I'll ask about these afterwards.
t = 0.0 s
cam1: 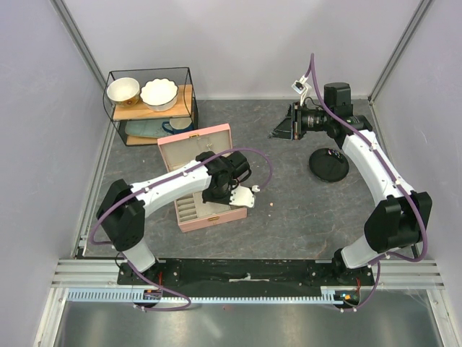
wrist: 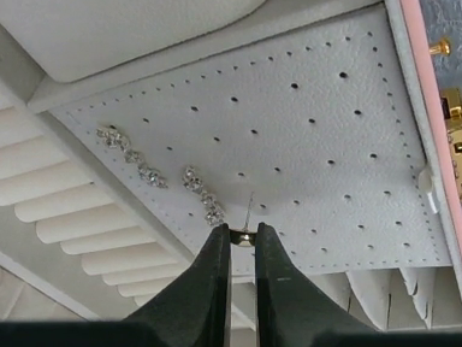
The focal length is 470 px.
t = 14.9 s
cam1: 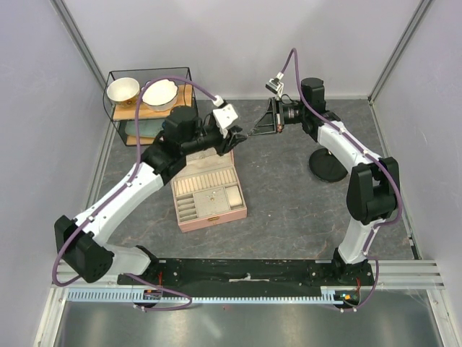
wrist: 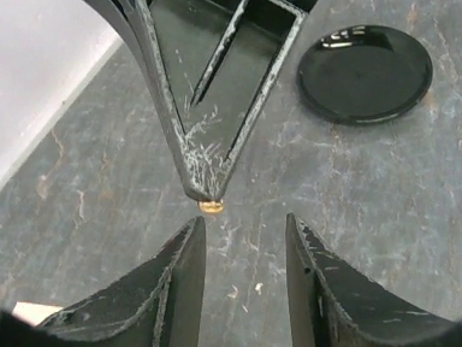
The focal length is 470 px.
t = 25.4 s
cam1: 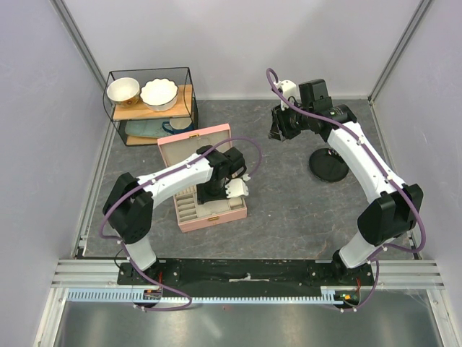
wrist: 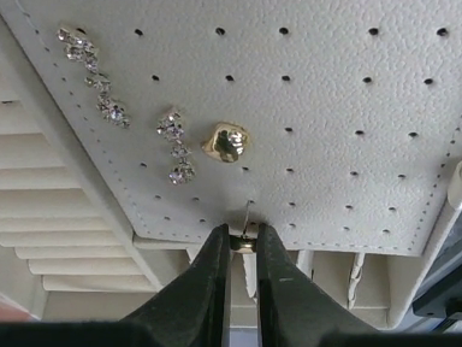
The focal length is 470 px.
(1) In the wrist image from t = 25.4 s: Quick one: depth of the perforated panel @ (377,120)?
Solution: 10.3 cm
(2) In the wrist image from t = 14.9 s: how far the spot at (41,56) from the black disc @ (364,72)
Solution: 40.8 cm
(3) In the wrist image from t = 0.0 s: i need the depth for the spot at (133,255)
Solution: 20.7 cm
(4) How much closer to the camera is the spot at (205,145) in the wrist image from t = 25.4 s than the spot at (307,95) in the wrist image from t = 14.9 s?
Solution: 41.7 cm
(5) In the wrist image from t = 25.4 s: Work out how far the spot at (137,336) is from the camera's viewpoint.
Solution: 3.4 cm
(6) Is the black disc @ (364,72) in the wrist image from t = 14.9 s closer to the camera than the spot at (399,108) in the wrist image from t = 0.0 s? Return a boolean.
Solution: false
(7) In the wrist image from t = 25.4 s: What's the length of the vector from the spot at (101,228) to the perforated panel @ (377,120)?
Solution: 11.2 cm
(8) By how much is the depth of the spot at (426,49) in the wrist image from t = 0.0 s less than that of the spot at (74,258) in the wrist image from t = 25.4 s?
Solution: 10.6 cm
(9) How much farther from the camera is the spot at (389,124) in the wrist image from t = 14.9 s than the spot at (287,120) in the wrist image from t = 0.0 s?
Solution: 38.0 cm
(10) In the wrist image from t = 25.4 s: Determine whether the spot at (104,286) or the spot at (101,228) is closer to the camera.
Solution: the spot at (101,228)
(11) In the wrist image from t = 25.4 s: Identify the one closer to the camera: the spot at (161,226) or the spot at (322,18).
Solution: the spot at (322,18)
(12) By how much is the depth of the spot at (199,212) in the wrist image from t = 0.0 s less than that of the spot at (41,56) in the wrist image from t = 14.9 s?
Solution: 45.2 cm
